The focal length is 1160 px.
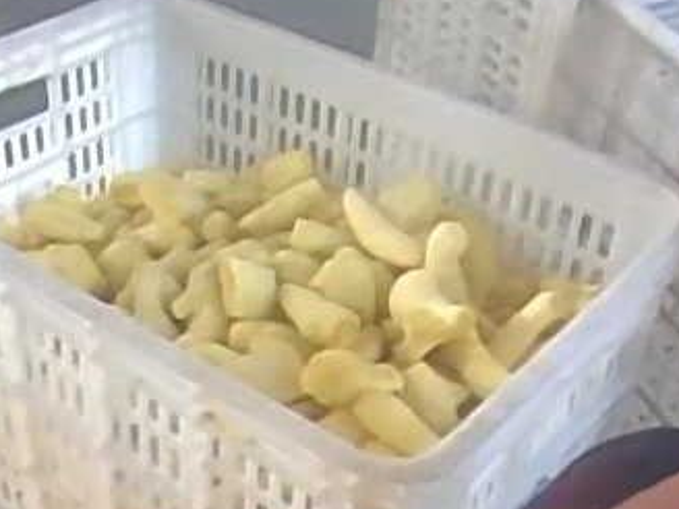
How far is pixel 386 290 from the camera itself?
81.3 centimetres

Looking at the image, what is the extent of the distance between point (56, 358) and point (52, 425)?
67 millimetres

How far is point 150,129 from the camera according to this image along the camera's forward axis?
1.066 meters

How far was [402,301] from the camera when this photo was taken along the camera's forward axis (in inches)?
31.00

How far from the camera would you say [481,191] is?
0.906 metres

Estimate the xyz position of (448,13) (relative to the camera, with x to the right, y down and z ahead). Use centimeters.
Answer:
(10.0, -22.4, 109.1)

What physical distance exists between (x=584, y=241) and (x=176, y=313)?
0.299 m

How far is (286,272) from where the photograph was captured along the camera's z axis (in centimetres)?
83.4

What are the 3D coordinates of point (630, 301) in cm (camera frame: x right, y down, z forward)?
(17.2, 2.8, 70.4)

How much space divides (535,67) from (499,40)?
0.041 meters

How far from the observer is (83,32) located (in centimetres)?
101.5

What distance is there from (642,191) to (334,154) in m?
0.272

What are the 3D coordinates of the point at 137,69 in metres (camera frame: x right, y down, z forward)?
(-0.181, -0.166, 1.033)

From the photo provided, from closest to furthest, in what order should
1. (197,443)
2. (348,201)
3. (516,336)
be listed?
(197,443)
(516,336)
(348,201)

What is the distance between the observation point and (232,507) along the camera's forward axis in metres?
0.661

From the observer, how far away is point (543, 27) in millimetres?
950

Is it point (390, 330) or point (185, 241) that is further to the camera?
point (185, 241)

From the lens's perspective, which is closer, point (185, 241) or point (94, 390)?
point (94, 390)

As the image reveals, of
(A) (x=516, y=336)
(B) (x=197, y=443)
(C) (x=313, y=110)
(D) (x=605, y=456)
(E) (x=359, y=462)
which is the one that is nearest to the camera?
(D) (x=605, y=456)

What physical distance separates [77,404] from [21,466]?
122mm

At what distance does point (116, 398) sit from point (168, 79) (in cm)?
45.5

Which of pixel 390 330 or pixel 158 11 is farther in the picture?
pixel 158 11

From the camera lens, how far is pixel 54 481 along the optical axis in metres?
0.784
